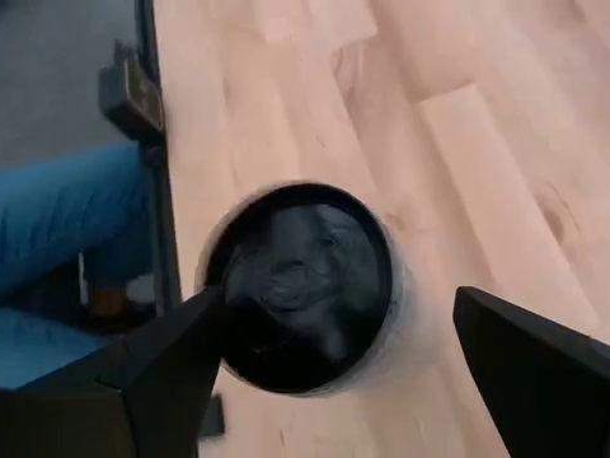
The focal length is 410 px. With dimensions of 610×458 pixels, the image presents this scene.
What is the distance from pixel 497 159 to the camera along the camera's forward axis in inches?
10.18

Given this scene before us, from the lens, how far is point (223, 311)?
0.10 meters

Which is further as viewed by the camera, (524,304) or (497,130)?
(497,130)

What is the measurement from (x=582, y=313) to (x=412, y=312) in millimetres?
88

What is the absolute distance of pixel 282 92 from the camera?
12.55 inches

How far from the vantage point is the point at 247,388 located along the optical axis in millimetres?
234

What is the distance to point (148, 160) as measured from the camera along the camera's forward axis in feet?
1.04

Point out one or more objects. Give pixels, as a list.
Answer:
- can (300,286)

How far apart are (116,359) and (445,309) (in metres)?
0.20

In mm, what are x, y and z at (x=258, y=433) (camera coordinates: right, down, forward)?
(-25, 112, 223)

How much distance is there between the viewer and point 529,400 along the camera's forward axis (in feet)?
0.25

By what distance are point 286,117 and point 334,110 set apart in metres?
0.04

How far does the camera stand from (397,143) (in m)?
0.28

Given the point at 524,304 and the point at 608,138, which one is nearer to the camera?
the point at 524,304

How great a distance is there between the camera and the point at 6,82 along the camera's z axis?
180.4cm

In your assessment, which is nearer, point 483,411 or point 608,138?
point 483,411

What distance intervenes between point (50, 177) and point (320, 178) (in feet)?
1.84

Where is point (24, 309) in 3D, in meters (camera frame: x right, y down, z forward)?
(-0.452, 0.130, 0.656)
